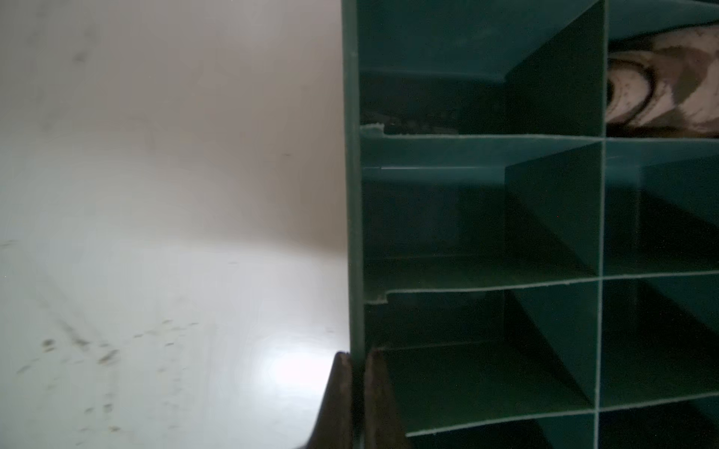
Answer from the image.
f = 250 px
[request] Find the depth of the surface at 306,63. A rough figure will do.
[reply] That's 16 cm.
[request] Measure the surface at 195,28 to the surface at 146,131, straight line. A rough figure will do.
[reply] I get 7 cm.
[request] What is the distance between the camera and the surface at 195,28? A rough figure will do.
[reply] Estimated at 15 cm.
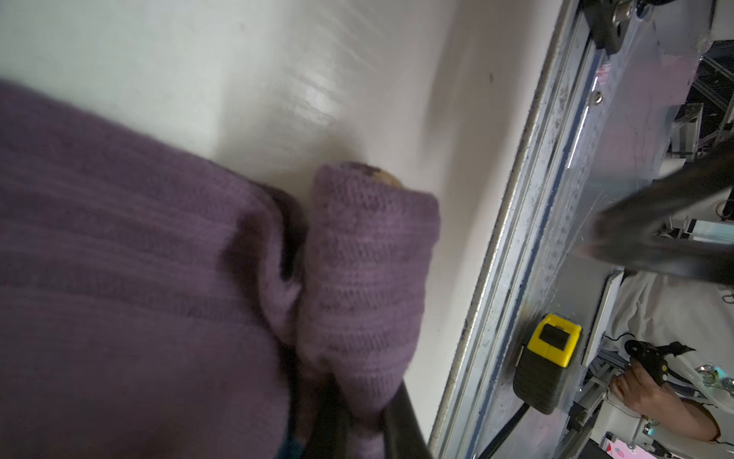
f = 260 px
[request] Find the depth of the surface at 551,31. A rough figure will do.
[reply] That's 15 cm.
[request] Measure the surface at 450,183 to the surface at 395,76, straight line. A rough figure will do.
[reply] I get 6 cm.
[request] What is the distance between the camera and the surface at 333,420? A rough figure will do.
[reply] Estimated at 7 cm.
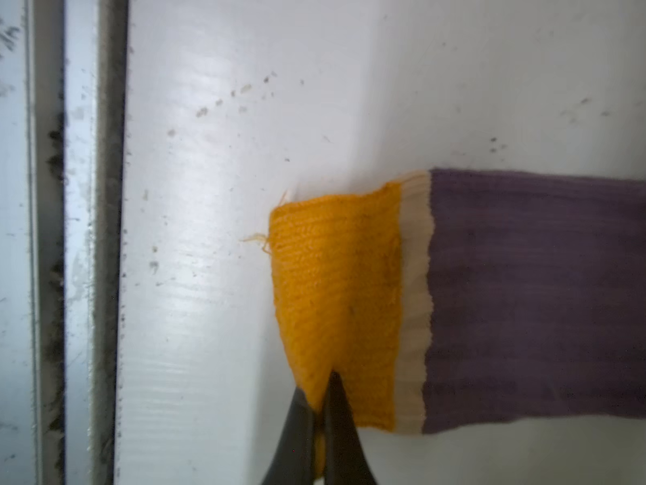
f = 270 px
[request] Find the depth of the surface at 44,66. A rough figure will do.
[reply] That's 8 cm.
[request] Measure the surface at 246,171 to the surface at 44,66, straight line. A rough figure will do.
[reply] I get 6 cm.
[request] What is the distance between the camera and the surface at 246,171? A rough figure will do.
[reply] Estimated at 9 cm.
